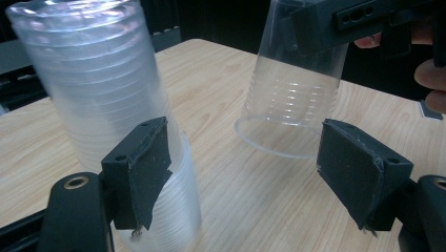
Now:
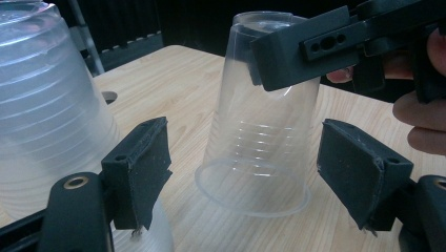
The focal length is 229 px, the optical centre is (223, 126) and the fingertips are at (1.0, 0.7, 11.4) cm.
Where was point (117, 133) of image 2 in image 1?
[169, 107]
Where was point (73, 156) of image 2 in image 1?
[135, 121]
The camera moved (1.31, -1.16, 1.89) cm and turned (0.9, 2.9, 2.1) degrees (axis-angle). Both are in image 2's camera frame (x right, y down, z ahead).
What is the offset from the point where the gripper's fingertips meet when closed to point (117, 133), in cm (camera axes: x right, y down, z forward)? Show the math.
Same point in image 1: (169, 107)
Lens distortion: small
Without the rotation = (169, 107) rotated by (-0.9, -2.9, -2.1) degrees = (156, 113)
Parallax in x = 156 − 117 = 39 px
Pixels from centre = 156 − 223 = -67 px
Depth = (focal length × move right − pixels from centre × move ahead) ÷ parallax = (229 × 1.31 − (-67) × 1.89) ÷ 39 = (299.99 − (-126.63)) ÷ 39 = 426.62 ÷ 39 = 10.9 cm
Right of the camera = (x − centre x) × depth ÷ focal length = (117 − 223) × 10.9 ÷ 229 = -5.0 cm
Down from the camera = (y − centre y) × depth ÷ focal length = (133 − 126) × 10.9 ÷ 229 = 0.3 cm
From the fingertips = (right, down, depth) − fingertips = (-5.0, 0.3, 10.9) − (1.0, 0.7, 11.4) = (-6.0, -0.4, -0.5) cm
Between the fingers? no
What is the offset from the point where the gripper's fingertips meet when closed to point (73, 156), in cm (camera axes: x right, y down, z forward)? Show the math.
Same point in image 1: (135, 121)
Lens distortion: small
Without the rotation = (135, 121) rotated by (-0.9, -2.9, -2.1) degrees = (121, 128)
Parallax in x = 121 − 73 = 48 px
Pixels from centre = 121 − 223 = -102 px
Depth = (focal length × move right − pixels from centre × move ahead) ÷ parallax = (229 × 1.31 − (-102) × 1.89) ÷ 48 = (299.99 − (-192.78)) ÷ 48 = 492.77 ÷ 48 = 10.3 cm
Right of the camera = (x − centre x) × depth ÷ focal length = (73 − 223) × 10.3 ÷ 229 = -6.7 cm
Down from the camera = (y − centre y) × depth ÷ focal length = (156 − 126) × 10.3 ÷ 229 = 1.3 cm
From the fingertips = (right, down, depth) − fingertips = (-6.7, 1.3, 10.3) − (1.0, 0.7, 11.4) = (-7.7, 0.6, -1.1) cm
Between the fingers? no
